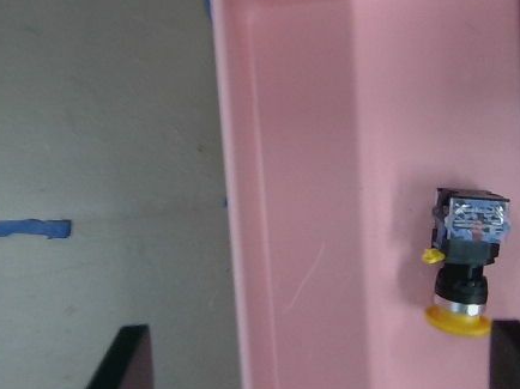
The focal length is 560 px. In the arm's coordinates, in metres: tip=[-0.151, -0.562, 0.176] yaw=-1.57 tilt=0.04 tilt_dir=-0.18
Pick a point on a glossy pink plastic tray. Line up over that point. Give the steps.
Glossy pink plastic tray: at (391, 73)
Where the gripper would land: (296, 215)
Offset right in the picture ~ 0.056 m
Offset up in the picture ~ 0.083 m
Picture right, in the arm's axes = (cos(yaw), sin(yaw)) = (cos(-1.57), sin(-1.57)) = (0.001, -1.000)
Picture up, in the arm's axes = (-sin(yaw), cos(yaw)) = (1.000, 0.001)
Move = offset right * picture right + offset up * picture up = 0.056 * (0.001, -1.000) + 0.083 * (1.000, 0.001) = (0.083, -0.056) m
Goal = tip + move = (-0.151, -0.562) + (0.083, -0.056) = (-0.068, -0.618) m
Length of the move = sqrt(0.083**2 + (-0.056)**2) = 0.100 m
Lined up already (within 0.02 m)? 0.100 >= 0.02, so no
